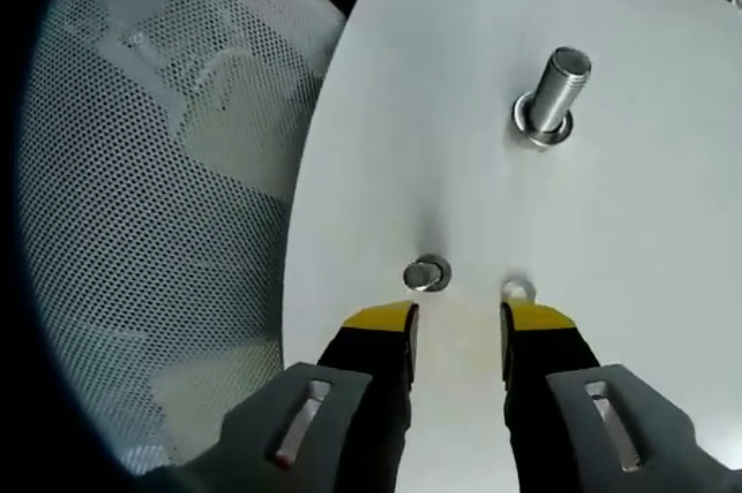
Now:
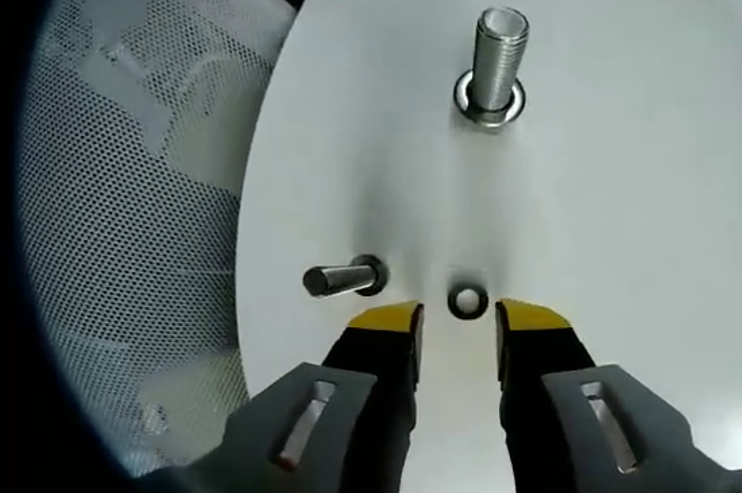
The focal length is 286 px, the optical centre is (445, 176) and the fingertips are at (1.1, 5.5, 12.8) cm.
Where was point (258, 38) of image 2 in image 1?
[309, 41]
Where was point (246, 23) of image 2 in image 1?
[295, 23]
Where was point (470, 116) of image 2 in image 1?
[525, 135]
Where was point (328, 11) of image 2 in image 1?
[378, 19]
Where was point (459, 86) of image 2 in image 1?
[516, 108]
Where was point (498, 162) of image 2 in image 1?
[547, 179]
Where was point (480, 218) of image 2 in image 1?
[530, 228]
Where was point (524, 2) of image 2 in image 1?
[562, 26]
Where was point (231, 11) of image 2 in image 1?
[278, 8]
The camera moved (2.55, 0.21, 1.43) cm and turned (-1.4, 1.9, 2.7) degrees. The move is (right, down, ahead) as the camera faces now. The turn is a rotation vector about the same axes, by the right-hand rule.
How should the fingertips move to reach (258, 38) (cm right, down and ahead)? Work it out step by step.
Same point in image 1: (309, 41)
Lens distortion: too large to triangulate
Depth ≈ 17.4 cm
Right of the camera ≈ -15.1 cm
Down from the camera ≈ -11.2 cm
Offset = (right, down, depth) - fingertips = (-15.1, -11.2, 17.4) - (1.1, 5.5, 12.8) = (-16.2, -16.7, 4.6) cm
If I closed now, would that point be between the fingertips? no
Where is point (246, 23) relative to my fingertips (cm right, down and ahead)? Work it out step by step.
Same point in image 1: (295, 23)
Lens distortion: too large to triangulate
Depth ≈ 16.1 cm
Right of the camera ≈ -15.9 cm
Down from the camera ≈ -12.2 cm
Offset = (right, down, depth) - fingertips = (-15.9, -12.2, 16.1) - (1.1, 5.5, 12.8) = (-17.0, -17.7, 3.3) cm
If I closed now, would that point be between the fingertips? no
